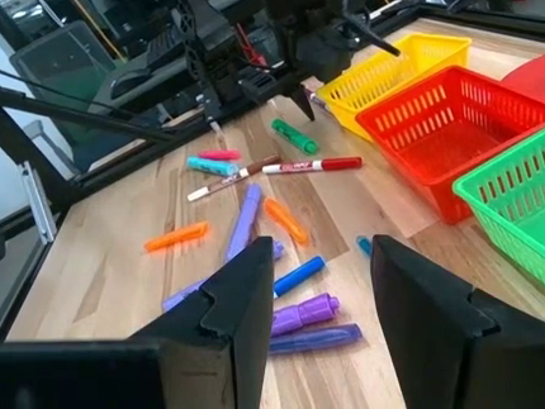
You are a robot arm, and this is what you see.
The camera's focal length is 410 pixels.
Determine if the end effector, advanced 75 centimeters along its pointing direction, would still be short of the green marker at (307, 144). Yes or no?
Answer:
No.
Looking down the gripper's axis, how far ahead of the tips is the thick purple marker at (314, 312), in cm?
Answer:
14.6 centimeters from the fingertips.
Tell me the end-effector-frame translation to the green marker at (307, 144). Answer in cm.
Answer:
It's 1.3 centimeters right, 8.5 centimeters down and 40.4 centimeters forward.
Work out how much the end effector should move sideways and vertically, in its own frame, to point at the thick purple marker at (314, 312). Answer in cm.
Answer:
You'd move 0.8 centimeters right and 13.7 centimeters down.
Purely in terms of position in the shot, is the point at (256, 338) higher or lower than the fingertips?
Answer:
The point at (256, 338) is lower in the shot.
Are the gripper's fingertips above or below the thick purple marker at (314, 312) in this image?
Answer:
The gripper's fingertips appear above the thick purple marker at (314, 312) in the image.
